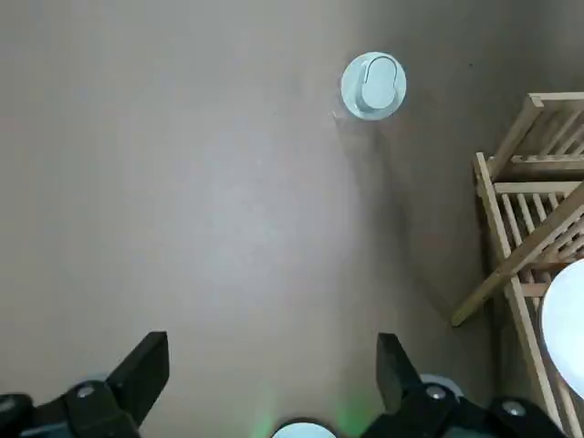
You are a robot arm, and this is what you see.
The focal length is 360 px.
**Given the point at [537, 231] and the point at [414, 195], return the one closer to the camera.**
Going with the point at [537, 231].

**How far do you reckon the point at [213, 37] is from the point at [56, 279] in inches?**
I get 19.7 inches.

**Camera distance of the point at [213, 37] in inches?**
Looks like 20.5 inches.

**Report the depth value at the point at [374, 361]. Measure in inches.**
The camera is 25.9 inches from the point at [374, 361].

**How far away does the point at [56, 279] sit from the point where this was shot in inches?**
It's about 25.0 inches away.

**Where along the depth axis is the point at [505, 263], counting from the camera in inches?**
17.5 inches, roughly.

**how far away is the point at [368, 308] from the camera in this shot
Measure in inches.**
The depth is 24.8 inches.

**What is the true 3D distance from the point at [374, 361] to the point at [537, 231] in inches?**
About 15.4 inches.

